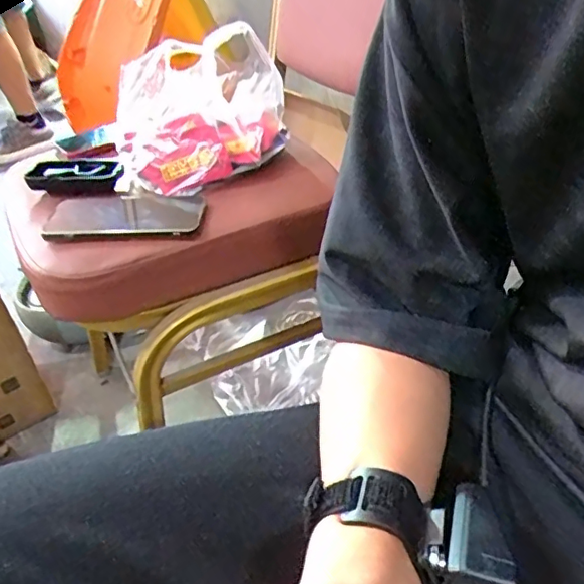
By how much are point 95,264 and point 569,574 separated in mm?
469

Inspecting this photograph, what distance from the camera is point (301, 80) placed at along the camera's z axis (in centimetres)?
126.8

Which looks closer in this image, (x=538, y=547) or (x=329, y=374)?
(x=538, y=547)

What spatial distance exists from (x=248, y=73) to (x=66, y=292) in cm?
40.9

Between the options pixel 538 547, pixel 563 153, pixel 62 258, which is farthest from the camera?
pixel 62 258

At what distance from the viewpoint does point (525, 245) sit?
0.318 metres

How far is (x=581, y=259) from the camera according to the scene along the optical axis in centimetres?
29.0

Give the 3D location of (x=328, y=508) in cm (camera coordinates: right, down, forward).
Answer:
(1.8, 10.8, 28.2)

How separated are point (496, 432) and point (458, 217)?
145mm

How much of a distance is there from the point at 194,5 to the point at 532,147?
1329 millimetres

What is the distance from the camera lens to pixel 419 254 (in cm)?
35.4

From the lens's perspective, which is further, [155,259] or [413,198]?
[155,259]

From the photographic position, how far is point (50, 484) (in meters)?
0.322

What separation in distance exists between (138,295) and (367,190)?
317mm

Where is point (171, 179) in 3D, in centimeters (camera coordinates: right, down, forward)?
(-14.5, -13.5, 67.7)

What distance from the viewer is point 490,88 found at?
269 mm

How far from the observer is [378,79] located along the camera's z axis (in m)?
0.329

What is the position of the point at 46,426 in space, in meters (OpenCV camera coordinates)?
(-0.457, 0.251, 1.052)

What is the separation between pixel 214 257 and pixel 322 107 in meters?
0.856

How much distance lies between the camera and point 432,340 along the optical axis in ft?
1.227

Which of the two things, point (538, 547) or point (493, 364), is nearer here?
point (538, 547)

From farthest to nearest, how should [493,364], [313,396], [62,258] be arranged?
1. [313,396]
2. [62,258]
3. [493,364]

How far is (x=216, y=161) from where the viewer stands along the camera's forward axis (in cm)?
67.1
